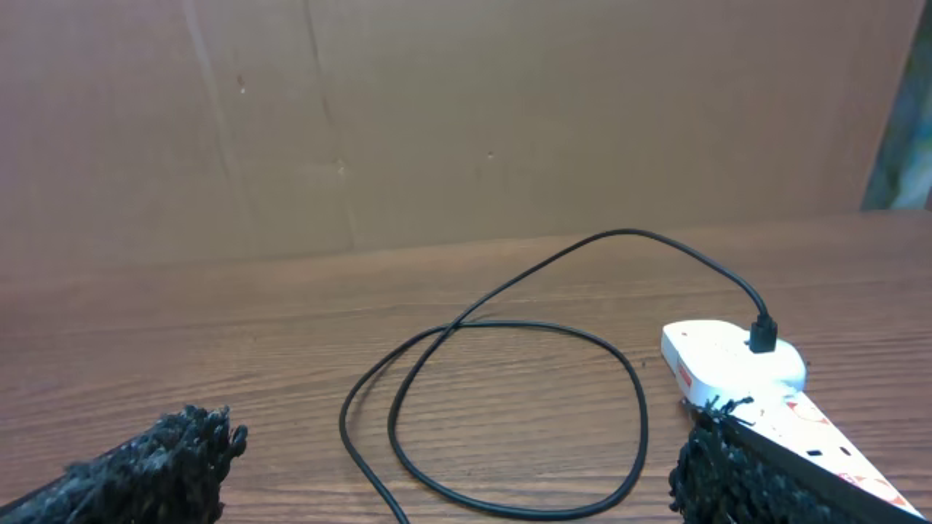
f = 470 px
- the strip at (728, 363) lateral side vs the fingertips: right
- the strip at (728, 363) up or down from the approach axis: down
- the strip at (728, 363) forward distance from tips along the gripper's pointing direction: 17 cm
